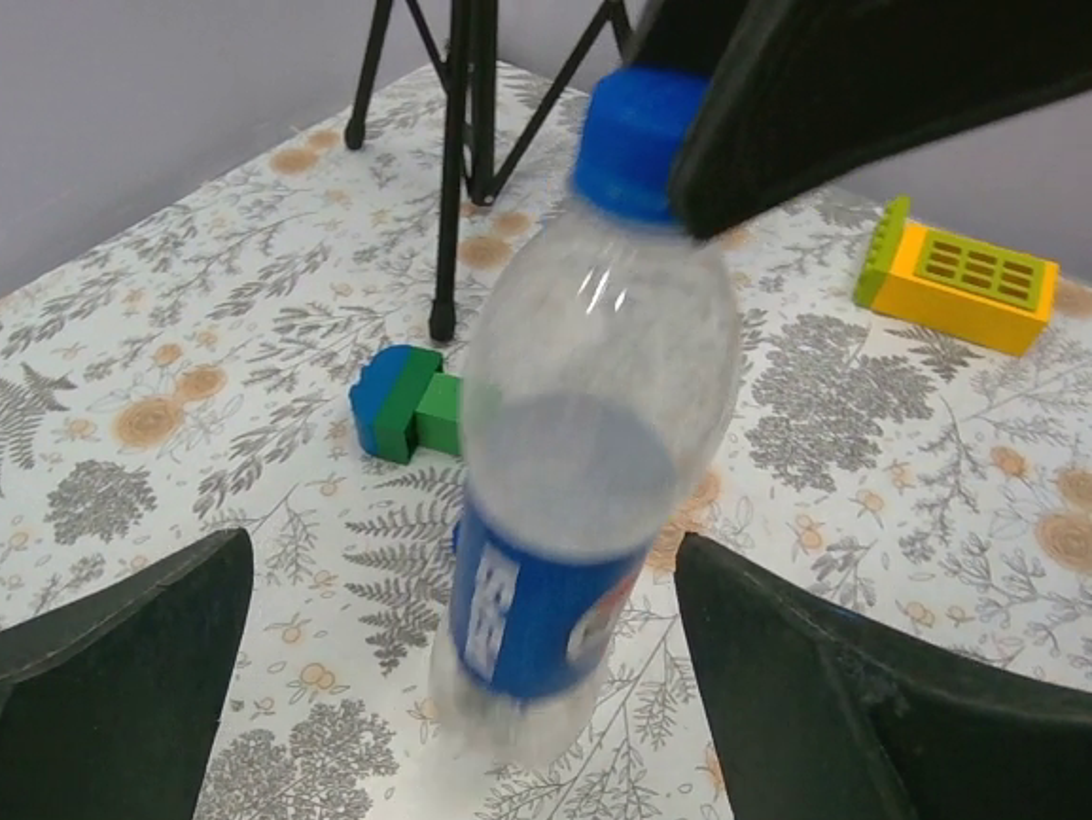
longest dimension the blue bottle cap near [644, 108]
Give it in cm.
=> 3 centimeters
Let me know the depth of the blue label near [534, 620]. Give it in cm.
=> 21 centimeters
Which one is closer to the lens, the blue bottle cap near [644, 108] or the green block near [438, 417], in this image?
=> The blue bottle cap
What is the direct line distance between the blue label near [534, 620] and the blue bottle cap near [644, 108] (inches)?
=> 5 inches
